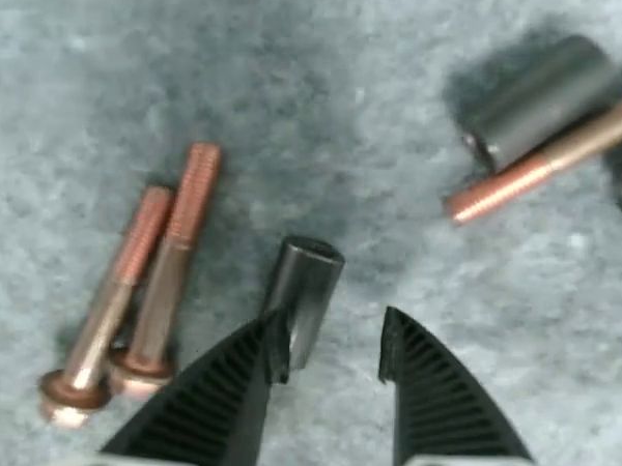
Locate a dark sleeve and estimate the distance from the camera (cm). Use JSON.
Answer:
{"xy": [306, 288], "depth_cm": 12.0}

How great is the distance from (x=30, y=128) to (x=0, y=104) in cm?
1.2

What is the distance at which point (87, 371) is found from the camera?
0.441 ft

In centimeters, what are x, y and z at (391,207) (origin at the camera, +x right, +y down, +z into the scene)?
(2.2, -0.7, 12.8)

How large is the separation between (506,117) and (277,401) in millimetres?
99

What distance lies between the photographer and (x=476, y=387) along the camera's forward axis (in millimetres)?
93

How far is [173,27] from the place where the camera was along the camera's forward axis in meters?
0.130

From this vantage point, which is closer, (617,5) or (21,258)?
(617,5)

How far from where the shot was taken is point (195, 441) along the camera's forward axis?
0.082m

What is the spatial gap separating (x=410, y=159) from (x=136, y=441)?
0.091 meters

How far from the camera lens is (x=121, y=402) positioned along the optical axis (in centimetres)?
14.4

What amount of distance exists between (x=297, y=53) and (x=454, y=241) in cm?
6.6

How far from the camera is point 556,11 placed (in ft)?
0.385

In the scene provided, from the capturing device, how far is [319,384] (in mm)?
136

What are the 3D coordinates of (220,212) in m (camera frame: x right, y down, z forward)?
(-0.026, -0.006, 0.134)

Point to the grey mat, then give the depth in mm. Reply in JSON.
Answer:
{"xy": [521, 330], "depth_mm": 126}

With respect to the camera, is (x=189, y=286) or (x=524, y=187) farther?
(x=189, y=286)

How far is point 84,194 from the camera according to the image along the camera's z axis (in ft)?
0.454
